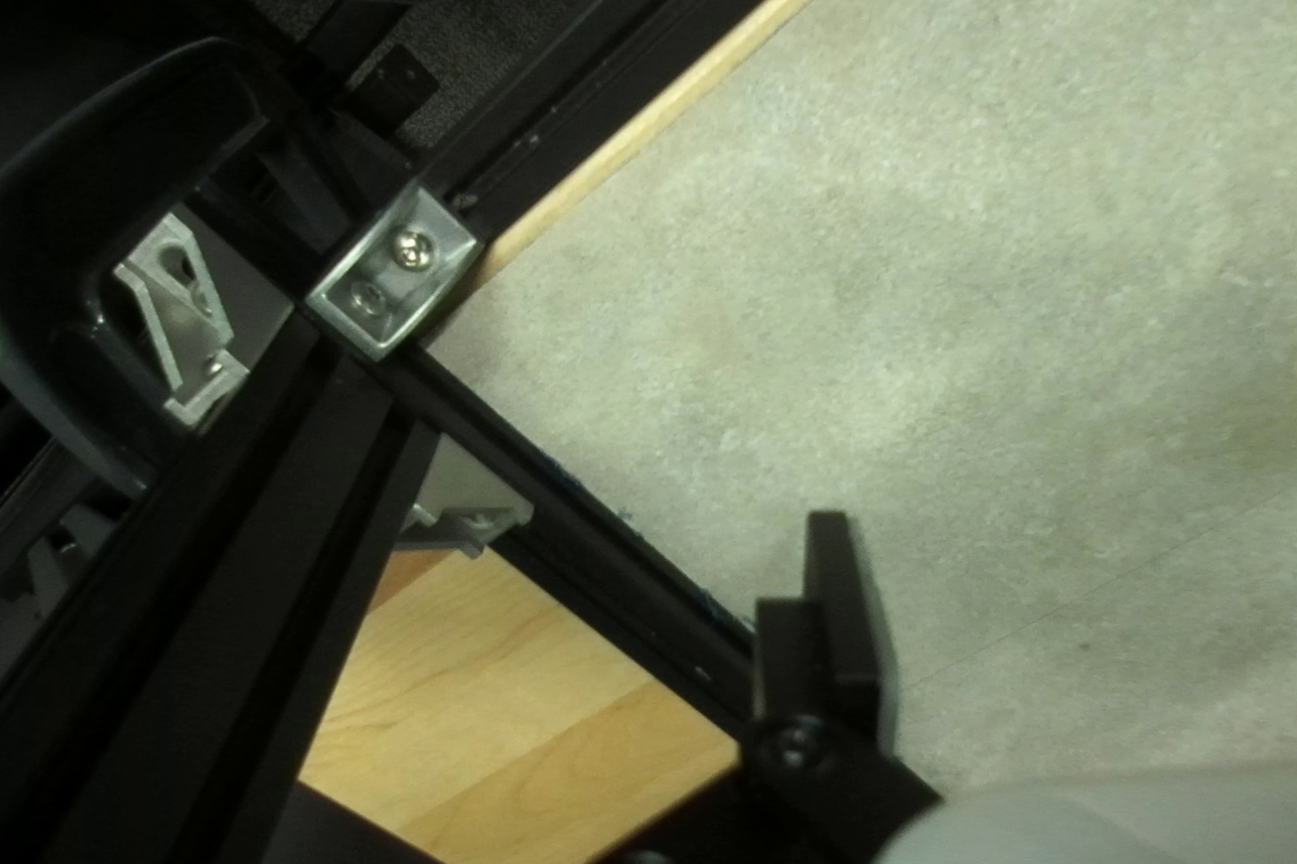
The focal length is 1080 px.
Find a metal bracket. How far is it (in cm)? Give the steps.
Position in the image: (409, 256)
Endpoints: (341, 332), (452, 212)
Apparent size = √((452 - 341)² + (332 - 212)²) = 163 px
Real size ≈ 3.4 cm
Depth = focal length · real size / apparent size = 1080 · 3.4 / 163 = 22.5 cm
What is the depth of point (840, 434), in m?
0.264
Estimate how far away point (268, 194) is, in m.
0.341
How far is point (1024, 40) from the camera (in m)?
0.206
